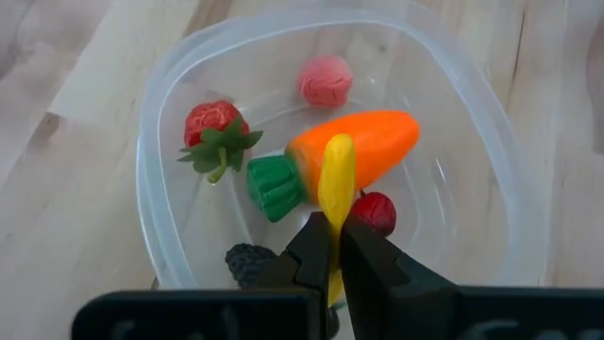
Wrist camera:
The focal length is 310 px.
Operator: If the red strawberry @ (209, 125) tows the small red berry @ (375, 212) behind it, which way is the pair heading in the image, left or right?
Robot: left
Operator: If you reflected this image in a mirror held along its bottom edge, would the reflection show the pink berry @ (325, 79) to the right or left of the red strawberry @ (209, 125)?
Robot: right
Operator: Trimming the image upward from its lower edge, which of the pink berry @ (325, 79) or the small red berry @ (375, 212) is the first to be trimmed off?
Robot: the small red berry
